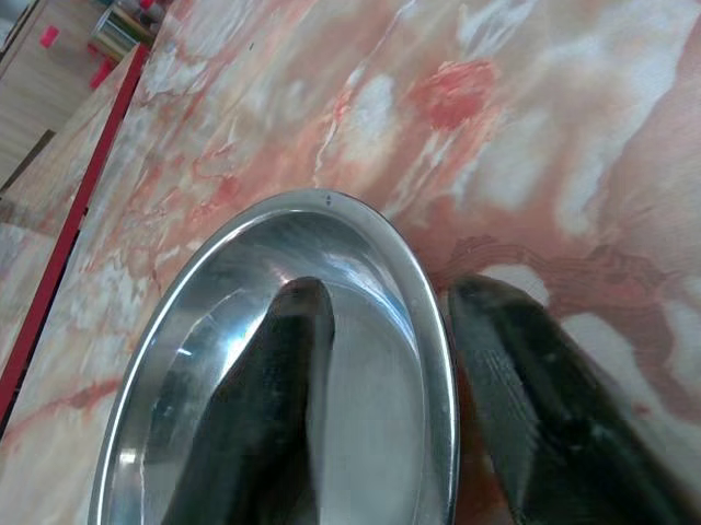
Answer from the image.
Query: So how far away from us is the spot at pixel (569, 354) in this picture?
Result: about 0.067 meters
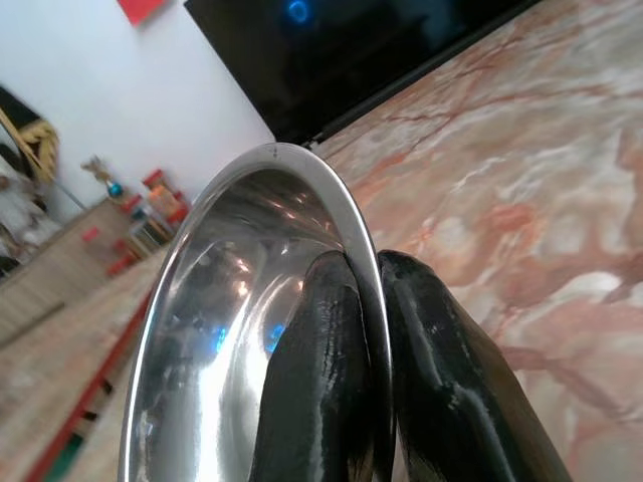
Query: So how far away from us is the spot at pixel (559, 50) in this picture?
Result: about 0.552 meters
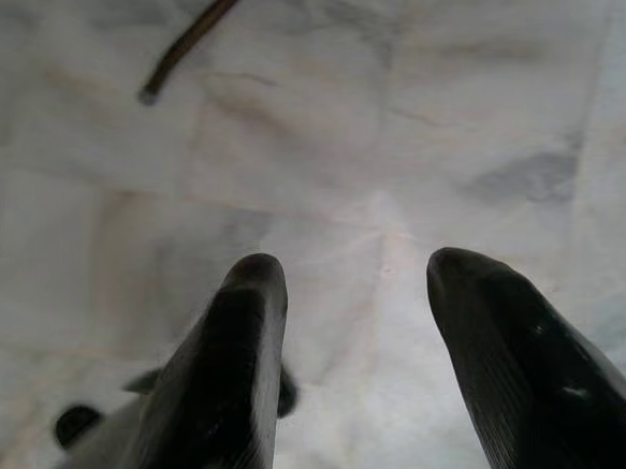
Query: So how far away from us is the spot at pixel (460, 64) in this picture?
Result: about 0.754 meters
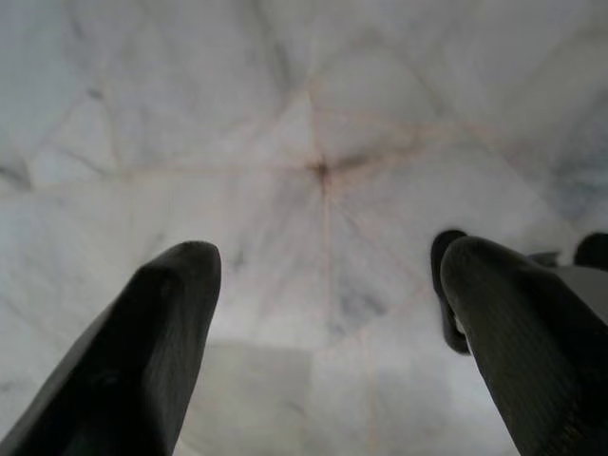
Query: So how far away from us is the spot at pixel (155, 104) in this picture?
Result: about 0.790 meters
